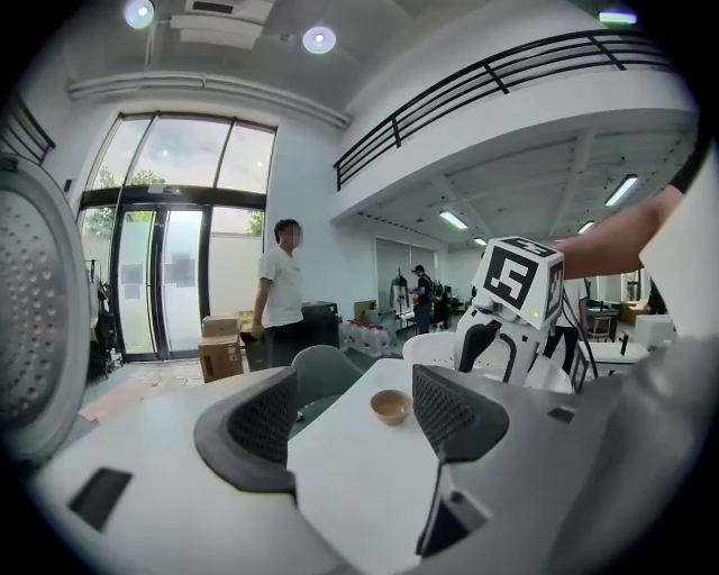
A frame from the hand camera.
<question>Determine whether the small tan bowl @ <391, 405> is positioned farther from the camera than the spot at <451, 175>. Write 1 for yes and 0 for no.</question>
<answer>0</answer>
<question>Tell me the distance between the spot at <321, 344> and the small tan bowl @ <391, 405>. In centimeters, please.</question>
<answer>195.0 cm</answer>
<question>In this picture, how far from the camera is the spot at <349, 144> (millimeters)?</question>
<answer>3165 mm</answer>
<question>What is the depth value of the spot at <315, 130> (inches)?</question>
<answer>123.8 in</answer>
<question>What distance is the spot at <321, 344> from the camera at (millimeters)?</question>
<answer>2224 mm</answer>
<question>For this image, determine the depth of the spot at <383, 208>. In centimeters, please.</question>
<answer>344.8 cm</answer>
